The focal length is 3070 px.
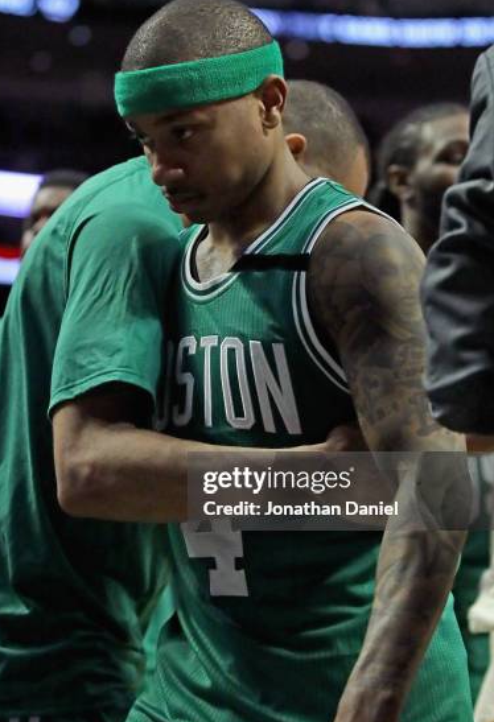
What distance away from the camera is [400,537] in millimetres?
4512

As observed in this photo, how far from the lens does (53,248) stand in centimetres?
575

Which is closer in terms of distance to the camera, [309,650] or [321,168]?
[309,650]

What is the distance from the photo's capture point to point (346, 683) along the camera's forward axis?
4.75 m

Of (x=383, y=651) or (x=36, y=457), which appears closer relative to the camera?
(x=383, y=651)

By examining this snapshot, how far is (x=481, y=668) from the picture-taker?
28.4ft

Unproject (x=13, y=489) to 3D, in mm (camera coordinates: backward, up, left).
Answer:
(-5816, -242, 441)

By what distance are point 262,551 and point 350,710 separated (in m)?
0.64

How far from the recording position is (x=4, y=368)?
19.6 ft

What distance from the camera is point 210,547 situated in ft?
16.4

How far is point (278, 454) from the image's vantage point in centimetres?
473

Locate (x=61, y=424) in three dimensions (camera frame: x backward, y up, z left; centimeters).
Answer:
(-498, -10, 30)

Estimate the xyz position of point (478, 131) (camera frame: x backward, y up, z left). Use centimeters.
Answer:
(-340, 25, -26)

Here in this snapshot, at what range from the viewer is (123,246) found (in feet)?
16.9

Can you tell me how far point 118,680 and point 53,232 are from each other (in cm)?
88

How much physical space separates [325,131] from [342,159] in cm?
10

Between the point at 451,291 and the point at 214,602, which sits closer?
the point at 451,291

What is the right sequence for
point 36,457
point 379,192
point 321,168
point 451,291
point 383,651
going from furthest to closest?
point 379,192 > point 321,168 > point 36,457 > point 383,651 > point 451,291

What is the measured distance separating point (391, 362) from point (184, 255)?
819mm

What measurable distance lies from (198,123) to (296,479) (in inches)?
25.4

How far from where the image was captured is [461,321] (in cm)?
333

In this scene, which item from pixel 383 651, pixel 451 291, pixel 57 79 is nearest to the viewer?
pixel 451 291

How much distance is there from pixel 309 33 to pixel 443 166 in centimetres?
2620
